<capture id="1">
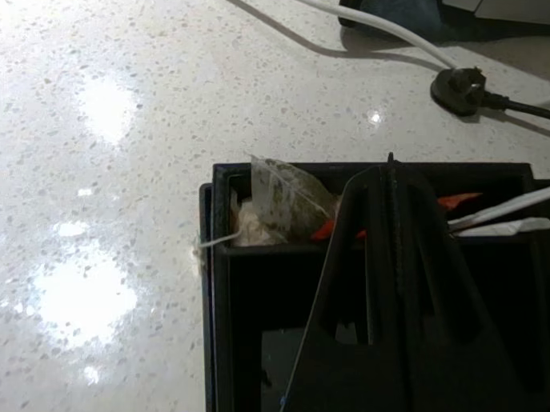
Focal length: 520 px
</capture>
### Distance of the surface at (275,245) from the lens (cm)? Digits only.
22.1

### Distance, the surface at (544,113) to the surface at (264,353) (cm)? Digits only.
27.2

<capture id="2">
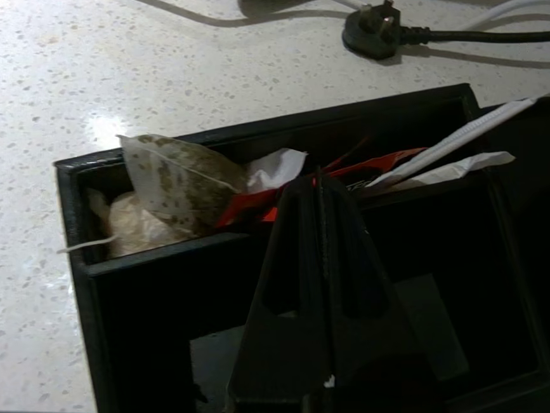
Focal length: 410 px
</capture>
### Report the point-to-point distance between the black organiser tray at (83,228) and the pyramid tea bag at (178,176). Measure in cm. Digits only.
3.8

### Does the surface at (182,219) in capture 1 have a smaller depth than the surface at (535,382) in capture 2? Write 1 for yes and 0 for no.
0

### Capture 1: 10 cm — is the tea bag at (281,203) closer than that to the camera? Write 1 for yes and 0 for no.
0

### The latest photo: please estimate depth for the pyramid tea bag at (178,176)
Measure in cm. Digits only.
13.7

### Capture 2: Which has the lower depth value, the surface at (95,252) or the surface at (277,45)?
surface at (95,252)

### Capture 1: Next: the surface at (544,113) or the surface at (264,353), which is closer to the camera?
surface at (264,353)

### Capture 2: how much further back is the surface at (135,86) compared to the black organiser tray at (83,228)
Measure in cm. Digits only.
12.9

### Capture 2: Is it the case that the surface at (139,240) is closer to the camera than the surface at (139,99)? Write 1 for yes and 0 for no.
1

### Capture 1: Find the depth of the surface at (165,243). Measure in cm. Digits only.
30.3

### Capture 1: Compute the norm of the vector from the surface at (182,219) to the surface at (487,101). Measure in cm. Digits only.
23.9

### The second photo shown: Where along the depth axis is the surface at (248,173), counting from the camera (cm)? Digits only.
15.7

